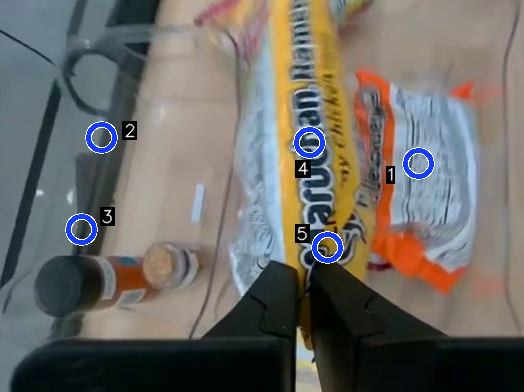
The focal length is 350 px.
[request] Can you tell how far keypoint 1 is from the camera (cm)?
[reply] 19.9 centimetres
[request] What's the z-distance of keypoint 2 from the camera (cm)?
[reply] 38.7 centimetres
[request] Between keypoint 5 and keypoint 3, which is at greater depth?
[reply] keypoint 3
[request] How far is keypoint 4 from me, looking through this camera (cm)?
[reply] 9.9 centimetres
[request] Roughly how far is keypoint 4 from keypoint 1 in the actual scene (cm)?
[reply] 12.5 centimetres
